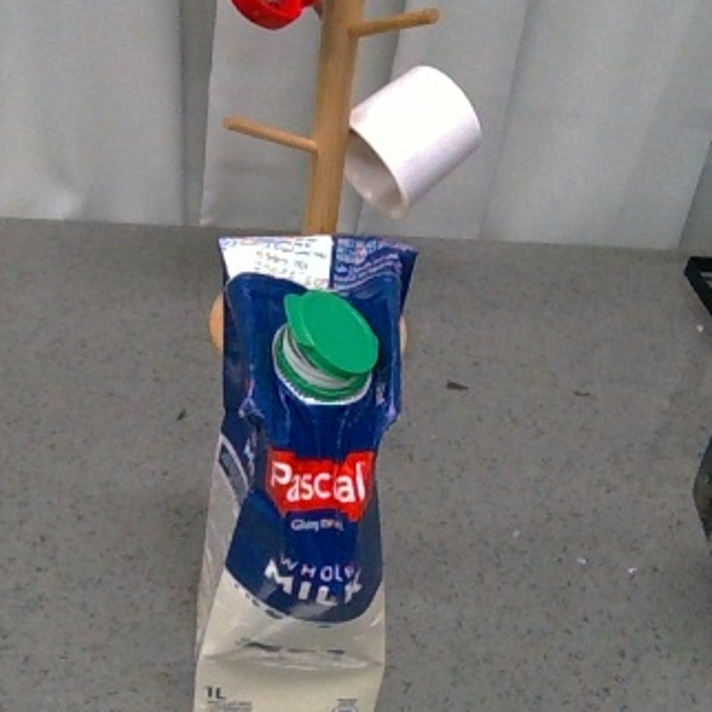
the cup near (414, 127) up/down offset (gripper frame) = down 10.2 cm
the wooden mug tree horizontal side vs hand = right
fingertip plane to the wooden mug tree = 39.2 cm
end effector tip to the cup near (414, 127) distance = 42.7 cm
